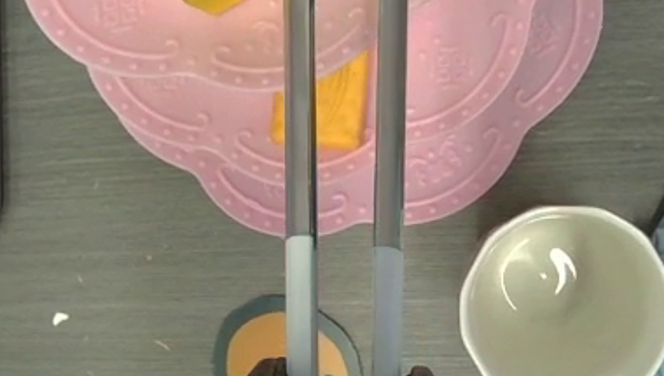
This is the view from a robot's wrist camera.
Judging from the image, how far is the surface at column 221, row 76 from the surface at column 166, row 70, in cm? about 1.5 centimeters
Tell which is farther away: the surface at column 297, row 163 or the surface at column 572, row 312. the surface at column 572, row 312
Looking at this photo, what's the depth of the surface at column 221, row 76, in cm? about 20.1 centimeters
closest to cam between the surface at column 166, row 70 and the surface at column 511, row 361? the surface at column 166, row 70
Now determine: the surface at column 469, row 130 or the surface at column 168, row 126, which is farther from the camera? the surface at column 469, row 130
Find the real distance, not the image one, between the surface at column 469, row 130 and the surface at column 297, row 163. (in cm) about 27.2 centimeters
